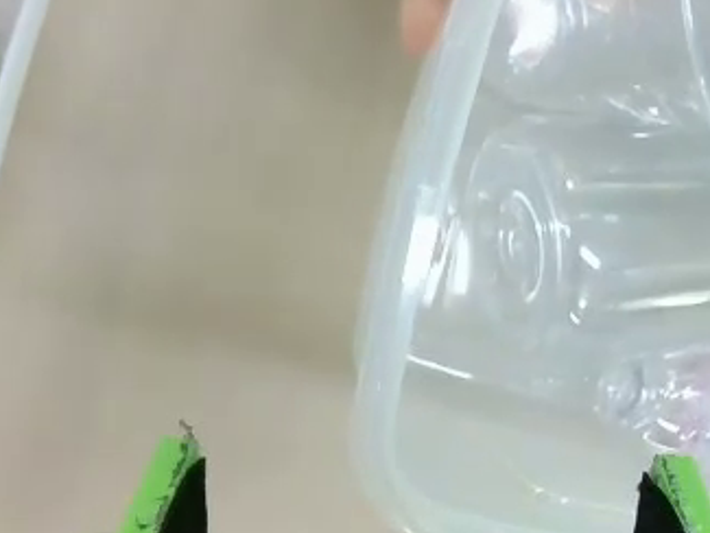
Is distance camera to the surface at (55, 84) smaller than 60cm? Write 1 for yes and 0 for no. 1
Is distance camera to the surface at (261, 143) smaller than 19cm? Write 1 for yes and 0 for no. 0
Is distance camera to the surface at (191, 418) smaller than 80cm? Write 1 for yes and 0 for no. 1
